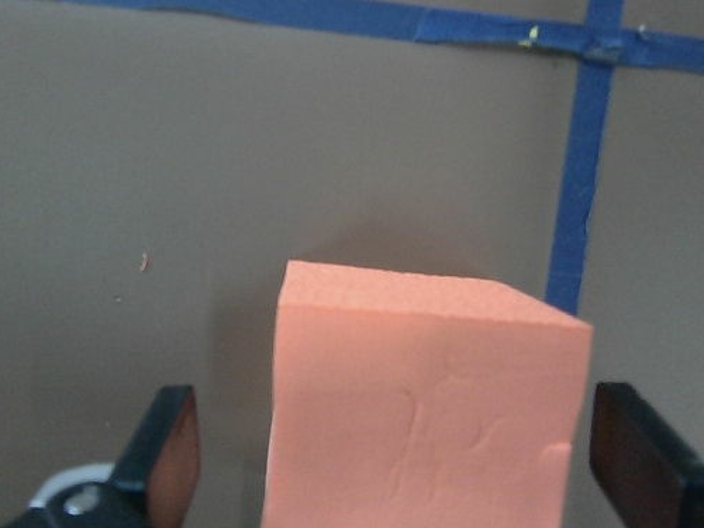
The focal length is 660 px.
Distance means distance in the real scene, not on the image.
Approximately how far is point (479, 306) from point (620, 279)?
6.8cm

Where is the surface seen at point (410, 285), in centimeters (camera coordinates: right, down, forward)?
(1.4, 0.5, 16.2)

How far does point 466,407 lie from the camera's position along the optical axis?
0.414 feet

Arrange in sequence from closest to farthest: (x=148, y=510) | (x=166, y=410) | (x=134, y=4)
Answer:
(x=148, y=510)
(x=166, y=410)
(x=134, y=4)

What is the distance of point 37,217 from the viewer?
0.576 feet

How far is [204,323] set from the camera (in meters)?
0.182

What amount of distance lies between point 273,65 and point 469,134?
0.056m

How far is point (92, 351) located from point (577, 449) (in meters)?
0.141

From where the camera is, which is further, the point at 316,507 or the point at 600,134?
the point at 600,134

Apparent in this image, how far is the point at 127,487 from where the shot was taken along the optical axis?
0.357ft

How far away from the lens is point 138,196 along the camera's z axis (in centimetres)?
17.7

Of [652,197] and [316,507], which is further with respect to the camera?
[652,197]

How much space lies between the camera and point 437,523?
129 millimetres

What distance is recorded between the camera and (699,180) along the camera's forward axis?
0.185m

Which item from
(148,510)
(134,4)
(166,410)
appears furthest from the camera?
(134,4)

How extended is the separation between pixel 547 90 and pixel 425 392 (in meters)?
0.098

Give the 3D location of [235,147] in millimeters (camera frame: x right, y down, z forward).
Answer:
(-31, -32, 177)

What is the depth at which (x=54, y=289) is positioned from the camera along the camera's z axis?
7.02 inches

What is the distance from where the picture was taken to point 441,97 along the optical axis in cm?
17.8

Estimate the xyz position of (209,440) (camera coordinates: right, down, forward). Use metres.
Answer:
(-0.040, 0.049, 0.186)

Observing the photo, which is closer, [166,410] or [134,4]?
[166,410]

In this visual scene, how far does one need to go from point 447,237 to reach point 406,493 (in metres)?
0.077

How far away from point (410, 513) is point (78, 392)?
0.103 metres
